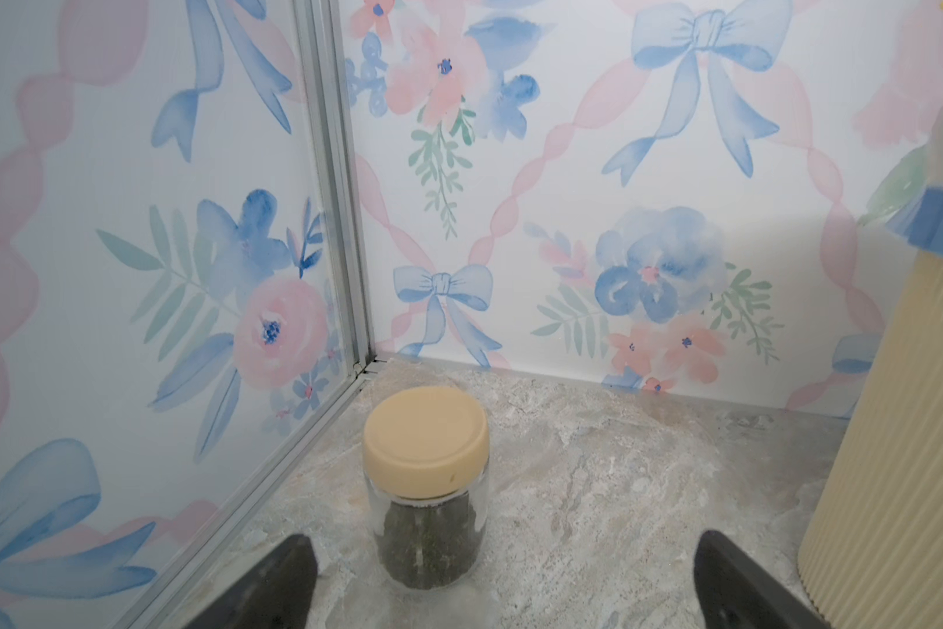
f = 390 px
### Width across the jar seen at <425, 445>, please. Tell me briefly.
7.6 cm wide.

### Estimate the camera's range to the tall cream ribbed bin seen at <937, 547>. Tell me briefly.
Close to 19.8 cm.

